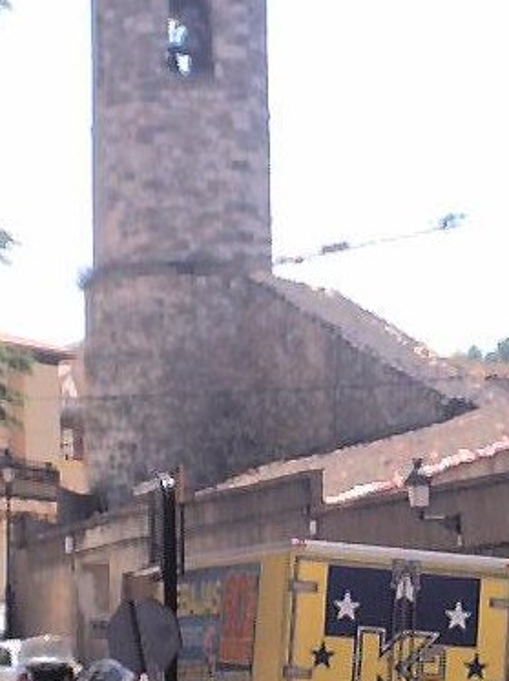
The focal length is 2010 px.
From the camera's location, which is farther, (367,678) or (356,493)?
(356,493)

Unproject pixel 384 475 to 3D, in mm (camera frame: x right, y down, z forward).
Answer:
(2171, 2262, 33868)

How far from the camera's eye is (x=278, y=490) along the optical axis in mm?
33438

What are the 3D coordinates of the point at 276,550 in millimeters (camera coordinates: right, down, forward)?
(189, 1812, 17454)

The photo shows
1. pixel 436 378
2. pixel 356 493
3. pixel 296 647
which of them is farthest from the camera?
pixel 436 378

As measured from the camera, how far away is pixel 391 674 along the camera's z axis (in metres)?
17.6

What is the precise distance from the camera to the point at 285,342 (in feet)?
156

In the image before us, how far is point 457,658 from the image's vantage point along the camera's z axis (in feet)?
59.0

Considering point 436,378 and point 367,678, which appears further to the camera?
point 436,378

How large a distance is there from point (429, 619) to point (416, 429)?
77.4ft

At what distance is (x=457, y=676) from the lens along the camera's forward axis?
17951 millimetres

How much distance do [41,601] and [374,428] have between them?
339 inches

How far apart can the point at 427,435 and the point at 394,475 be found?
190 inches

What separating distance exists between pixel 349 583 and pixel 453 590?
1099 mm

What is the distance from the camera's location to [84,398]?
48.5 metres

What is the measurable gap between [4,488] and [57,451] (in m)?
19.6

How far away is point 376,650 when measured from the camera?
17.5 meters

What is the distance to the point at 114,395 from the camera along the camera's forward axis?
47.9 meters

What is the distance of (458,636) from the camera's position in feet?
59.1

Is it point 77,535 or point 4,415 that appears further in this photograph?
point 77,535

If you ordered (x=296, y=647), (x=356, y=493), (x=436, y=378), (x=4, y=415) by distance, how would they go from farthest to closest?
(x=436, y=378) > (x=356, y=493) > (x=4, y=415) > (x=296, y=647)

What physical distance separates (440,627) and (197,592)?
255 cm

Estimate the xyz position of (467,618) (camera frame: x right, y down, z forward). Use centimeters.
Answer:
(191, 248, 1810)
